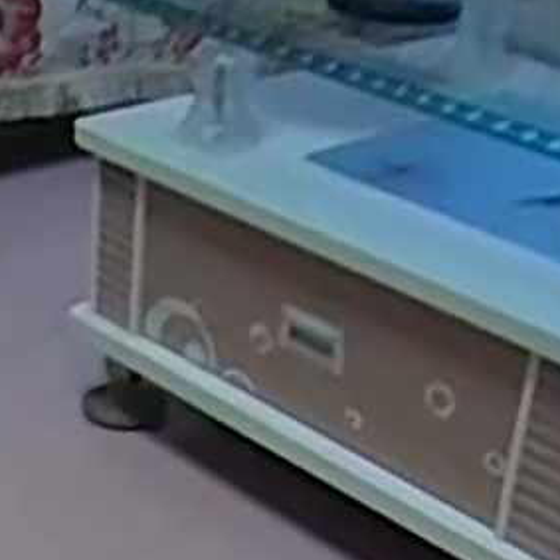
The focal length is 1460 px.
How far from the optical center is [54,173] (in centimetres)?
199.8

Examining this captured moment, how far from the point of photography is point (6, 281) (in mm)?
2003

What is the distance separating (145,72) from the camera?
2.24 meters

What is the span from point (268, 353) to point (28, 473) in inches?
16.01

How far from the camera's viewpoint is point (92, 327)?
58.21 inches

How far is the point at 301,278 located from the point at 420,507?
0.748ft

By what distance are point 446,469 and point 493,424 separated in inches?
3.29

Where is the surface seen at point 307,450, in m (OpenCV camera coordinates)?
(0.026, 0.157, 1.340)

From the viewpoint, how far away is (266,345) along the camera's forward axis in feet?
4.47

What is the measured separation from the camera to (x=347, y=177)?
1397mm

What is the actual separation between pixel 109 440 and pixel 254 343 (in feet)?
0.94

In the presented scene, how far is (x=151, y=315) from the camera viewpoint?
1468 mm

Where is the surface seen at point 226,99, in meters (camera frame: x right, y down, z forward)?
(-0.051, -0.169, 1.406)

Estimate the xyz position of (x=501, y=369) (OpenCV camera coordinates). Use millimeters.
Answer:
(174, 70, 1151)

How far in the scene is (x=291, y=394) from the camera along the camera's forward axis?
1360 mm

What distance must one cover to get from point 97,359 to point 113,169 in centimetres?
23.4

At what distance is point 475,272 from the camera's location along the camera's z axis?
133.1 cm
